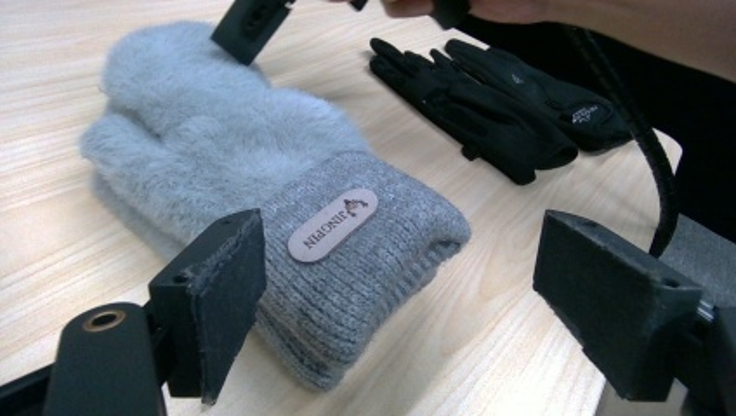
(1) Which is closest to the camera between the point at (537,137) and the cuff at (348,226)?
Solution: Looking at the point at (537,137) and the cuff at (348,226), what sits nearer the lens is the cuff at (348,226).
(2) How much distance lies between the cuff at (348,226) and the mitten at (219,110), point to point? Measure in centimeters.
Solution: The cuff at (348,226) and the mitten at (219,110) sit about 9.2 cm from each other.
(3) Given 30 cm, is the mitten at (219,110) nearer the camera than that?
Solution: Yes
(4) Please estimate how far the point at (139,233) lies from the point at (207,300). Measure in centimeters.
Solution: The straight-line distance between the point at (139,233) and the point at (207,300) is 15.0 cm.
(5) Estimate the camera's range to the point at (556,248). Measure in centimeters.
Solution: As far as I can tell, the point at (556,248) is 9.3 cm from the camera.
(6) camera to the point at (207,300) distance pls
Measure in centimeters.
Solution: The point at (207,300) has a depth from the camera of 6.6 cm.
